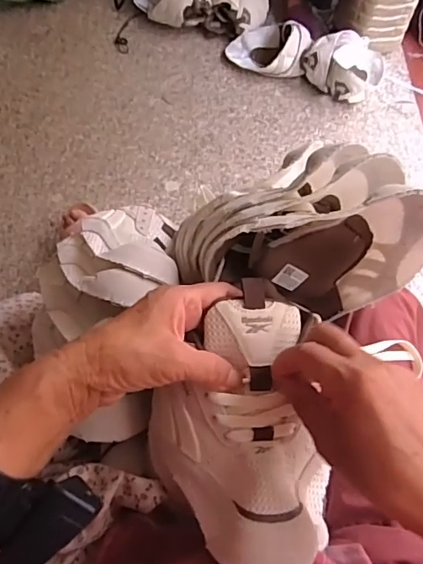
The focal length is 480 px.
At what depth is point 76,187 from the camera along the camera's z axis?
1.082m

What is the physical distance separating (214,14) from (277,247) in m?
1.166

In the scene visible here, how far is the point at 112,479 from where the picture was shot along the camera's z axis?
369 mm

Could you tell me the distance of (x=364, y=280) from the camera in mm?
438

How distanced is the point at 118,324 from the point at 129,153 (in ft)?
2.950

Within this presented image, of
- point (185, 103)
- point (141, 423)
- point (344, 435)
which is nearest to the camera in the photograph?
point (344, 435)

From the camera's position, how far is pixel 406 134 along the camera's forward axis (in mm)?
1216

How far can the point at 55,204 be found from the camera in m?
1.056

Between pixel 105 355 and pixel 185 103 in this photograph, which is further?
pixel 185 103

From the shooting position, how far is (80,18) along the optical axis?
4.559 feet

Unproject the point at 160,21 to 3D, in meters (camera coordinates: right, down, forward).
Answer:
(-0.139, -0.718, 1.346)

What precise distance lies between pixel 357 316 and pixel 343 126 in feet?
2.940

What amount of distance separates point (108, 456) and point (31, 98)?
1067 millimetres

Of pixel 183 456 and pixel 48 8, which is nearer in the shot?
pixel 183 456

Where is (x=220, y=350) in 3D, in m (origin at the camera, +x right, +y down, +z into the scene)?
(0.007, 0.049, 0.336)

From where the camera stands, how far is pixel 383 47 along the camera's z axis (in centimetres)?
134.1

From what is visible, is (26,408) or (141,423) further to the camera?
(141,423)

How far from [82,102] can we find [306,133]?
0.563 m

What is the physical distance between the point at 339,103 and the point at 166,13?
525mm

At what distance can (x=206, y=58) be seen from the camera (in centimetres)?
132.8

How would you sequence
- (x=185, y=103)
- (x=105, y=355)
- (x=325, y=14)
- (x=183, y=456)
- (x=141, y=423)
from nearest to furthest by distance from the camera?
(x=105, y=355) → (x=183, y=456) → (x=141, y=423) → (x=185, y=103) → (x=325, y=14)

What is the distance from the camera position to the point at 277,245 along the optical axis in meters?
0.412

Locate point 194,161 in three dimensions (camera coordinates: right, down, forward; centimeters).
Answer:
(-3.8, -28.1, 113.3)
